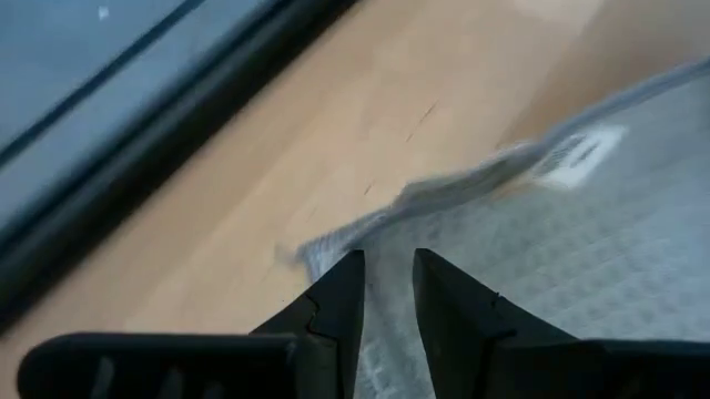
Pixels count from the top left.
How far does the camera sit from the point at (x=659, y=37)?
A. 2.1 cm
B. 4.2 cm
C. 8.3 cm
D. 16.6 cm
D
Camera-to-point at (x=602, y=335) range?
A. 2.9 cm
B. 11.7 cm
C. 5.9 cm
B
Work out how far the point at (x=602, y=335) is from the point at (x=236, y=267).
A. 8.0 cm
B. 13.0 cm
B
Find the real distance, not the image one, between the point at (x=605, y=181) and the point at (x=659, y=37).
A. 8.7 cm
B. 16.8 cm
A
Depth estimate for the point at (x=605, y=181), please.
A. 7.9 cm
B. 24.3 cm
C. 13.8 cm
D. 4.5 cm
C
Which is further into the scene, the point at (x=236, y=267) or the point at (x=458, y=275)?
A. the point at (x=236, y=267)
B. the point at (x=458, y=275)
A
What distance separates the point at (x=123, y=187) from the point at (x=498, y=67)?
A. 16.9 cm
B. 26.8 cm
A
